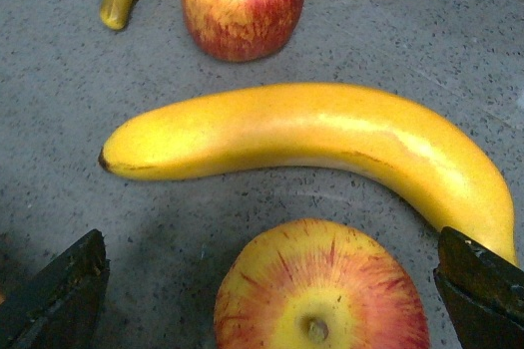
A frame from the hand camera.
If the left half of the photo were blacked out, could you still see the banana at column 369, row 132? Yes.
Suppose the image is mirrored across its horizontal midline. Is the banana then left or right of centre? Right.
